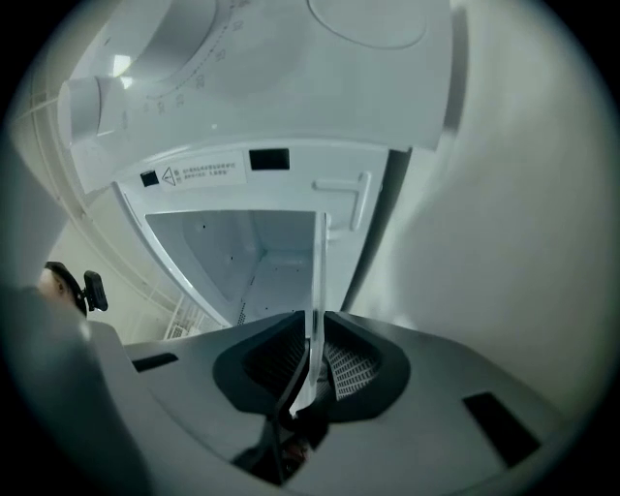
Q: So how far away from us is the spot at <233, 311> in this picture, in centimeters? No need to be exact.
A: 27
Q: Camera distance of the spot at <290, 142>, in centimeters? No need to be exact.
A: 7
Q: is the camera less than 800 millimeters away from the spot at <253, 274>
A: yes
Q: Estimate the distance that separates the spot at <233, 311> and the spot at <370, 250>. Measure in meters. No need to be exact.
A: 0.29
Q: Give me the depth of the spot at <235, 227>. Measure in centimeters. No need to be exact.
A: 31
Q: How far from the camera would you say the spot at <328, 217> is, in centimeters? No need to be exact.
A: 9
